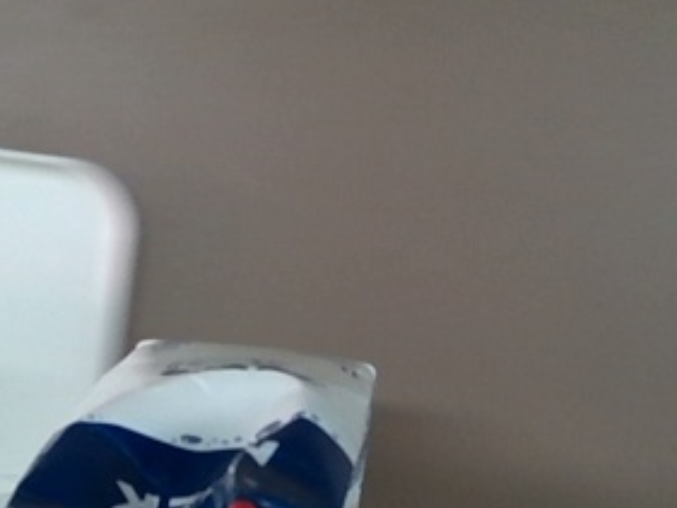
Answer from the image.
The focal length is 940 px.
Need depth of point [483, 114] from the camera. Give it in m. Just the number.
0.472
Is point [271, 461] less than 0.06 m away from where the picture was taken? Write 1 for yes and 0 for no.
0
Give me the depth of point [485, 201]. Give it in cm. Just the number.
47.2
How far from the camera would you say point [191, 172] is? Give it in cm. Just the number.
45.3
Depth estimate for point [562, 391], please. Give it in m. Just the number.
0.478
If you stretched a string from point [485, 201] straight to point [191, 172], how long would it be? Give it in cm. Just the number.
14.5
